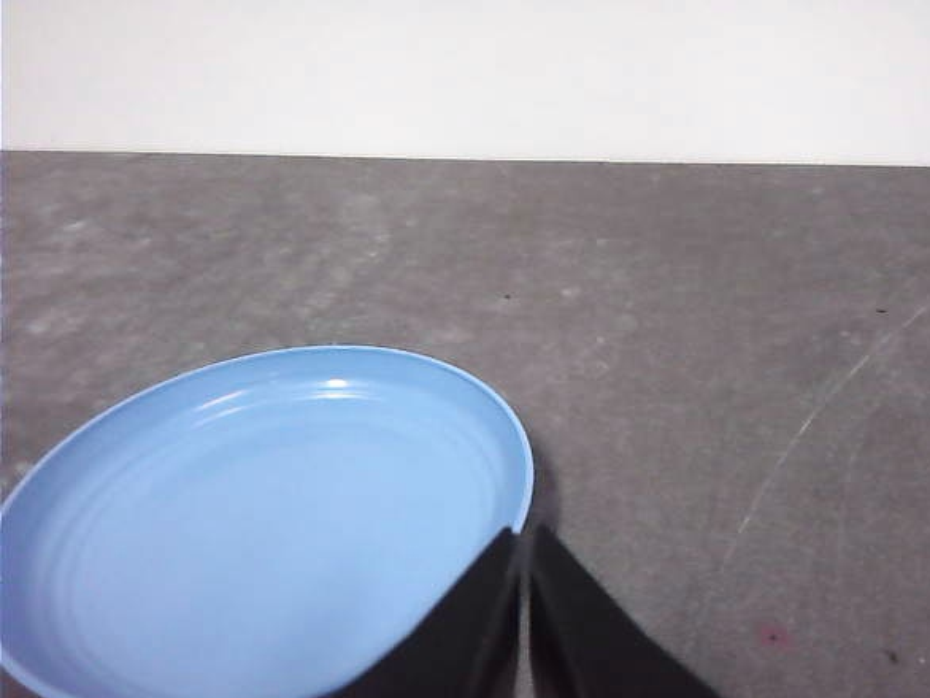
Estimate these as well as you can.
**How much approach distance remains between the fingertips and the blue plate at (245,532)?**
14.4 centimetres

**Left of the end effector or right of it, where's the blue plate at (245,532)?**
left

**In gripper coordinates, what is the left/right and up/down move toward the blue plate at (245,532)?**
left 11.2 centimetres; down 9.1 centimetres

